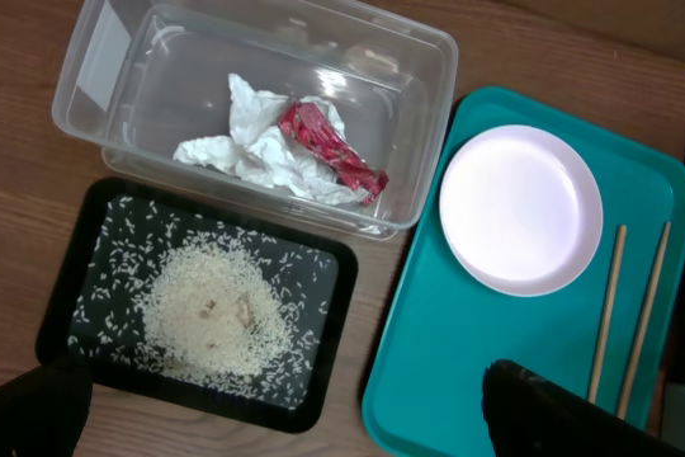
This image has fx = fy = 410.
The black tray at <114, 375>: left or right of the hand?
left
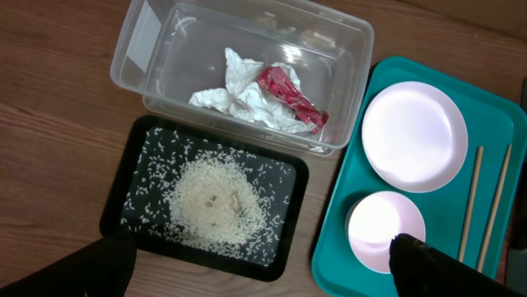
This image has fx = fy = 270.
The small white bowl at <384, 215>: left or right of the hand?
right
